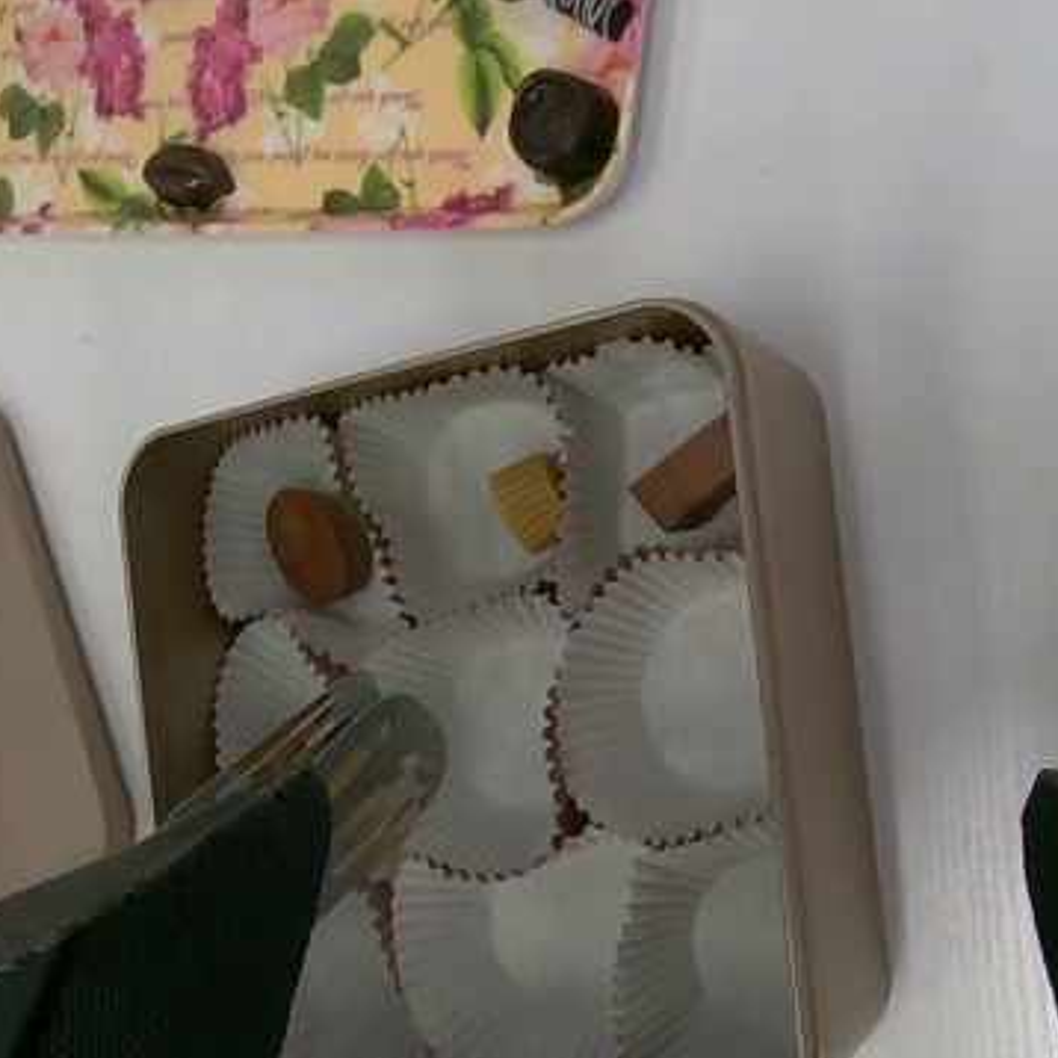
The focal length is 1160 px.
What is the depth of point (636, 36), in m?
0.303
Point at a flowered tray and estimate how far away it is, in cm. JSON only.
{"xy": [350, 78], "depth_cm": 34.5}
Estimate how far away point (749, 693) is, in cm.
30.0
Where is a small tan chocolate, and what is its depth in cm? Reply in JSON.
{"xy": [317, 536], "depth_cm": 33.4}
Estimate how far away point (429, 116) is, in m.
0.334
